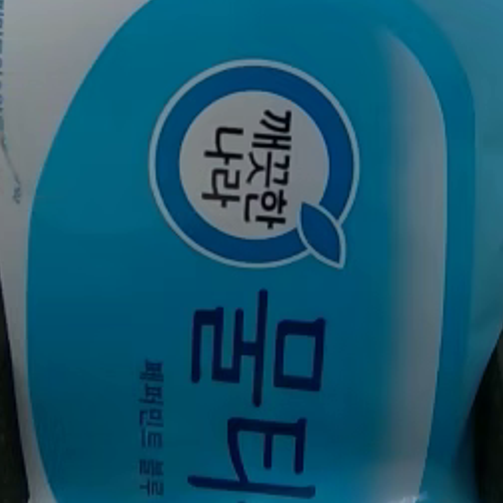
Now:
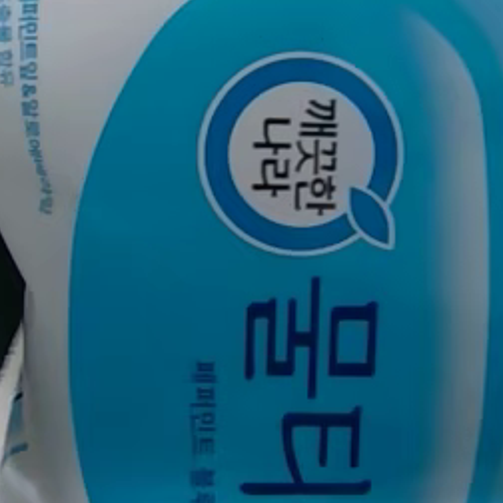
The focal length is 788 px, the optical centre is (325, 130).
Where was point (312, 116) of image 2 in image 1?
moved
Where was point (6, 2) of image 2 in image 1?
moved
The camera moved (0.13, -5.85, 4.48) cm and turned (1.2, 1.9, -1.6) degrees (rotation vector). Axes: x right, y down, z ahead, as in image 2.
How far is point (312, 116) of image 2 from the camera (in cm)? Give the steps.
Match in image 1: it moved, so can't triangulate
Estimated depth ≈ 7.3 cm
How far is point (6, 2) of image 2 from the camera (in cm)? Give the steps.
Match in image 1: it moved, so can't triangulate
Estimated depth ≈ 7.3 cm
